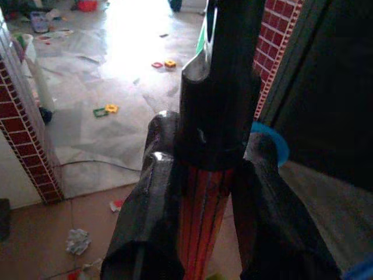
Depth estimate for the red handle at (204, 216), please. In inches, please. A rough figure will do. Approximately 4in.
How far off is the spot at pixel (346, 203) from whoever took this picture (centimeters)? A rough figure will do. The camera is 106cm from the spot at pixel (346, 203).
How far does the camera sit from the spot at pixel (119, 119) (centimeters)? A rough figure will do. I'd estimate 132cm.
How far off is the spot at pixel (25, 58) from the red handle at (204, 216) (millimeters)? Roughly 1082mm.
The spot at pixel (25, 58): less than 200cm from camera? yes
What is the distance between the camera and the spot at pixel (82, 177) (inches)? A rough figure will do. Roughly 40in from the viewpoint.
